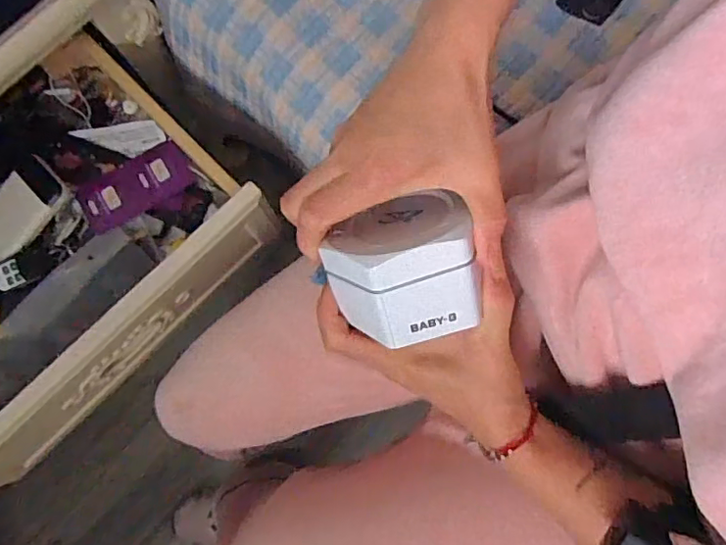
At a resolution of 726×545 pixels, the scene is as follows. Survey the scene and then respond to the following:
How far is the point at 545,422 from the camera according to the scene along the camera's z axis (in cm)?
34.5

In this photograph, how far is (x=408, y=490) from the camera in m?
0.425

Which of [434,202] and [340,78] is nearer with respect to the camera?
[434,202]

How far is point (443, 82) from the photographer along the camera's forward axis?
28.5 centimetres

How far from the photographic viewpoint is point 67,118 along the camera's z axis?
0.616 m

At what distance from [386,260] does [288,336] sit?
6.99 inches

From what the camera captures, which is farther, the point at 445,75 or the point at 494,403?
the point at 494,403

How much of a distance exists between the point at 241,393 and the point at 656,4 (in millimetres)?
516

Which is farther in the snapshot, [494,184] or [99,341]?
[99,341]

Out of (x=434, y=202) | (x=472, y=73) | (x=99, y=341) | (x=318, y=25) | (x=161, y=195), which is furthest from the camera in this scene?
(x=161, y=195)

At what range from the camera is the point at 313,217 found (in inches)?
11.82

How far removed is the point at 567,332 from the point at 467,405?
0.084 meters

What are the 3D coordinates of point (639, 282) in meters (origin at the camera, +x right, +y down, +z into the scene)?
(0.142, 0.005, 0.283)

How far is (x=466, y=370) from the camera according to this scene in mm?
326

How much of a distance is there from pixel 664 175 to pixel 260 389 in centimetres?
32.2

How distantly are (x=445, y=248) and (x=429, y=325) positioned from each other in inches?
1.88

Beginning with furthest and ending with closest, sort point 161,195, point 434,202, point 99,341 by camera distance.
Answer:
point 161,195
point 99,341
point 434,202

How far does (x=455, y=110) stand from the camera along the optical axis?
0.284m

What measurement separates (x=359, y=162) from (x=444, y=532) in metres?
0.274

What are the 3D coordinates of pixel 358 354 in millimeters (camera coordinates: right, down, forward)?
(-3, 50, 337)

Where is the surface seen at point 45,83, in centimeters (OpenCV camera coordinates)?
(-35.1, -20.8, 60.8)

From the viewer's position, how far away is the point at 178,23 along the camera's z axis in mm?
575

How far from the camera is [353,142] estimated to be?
0.298m
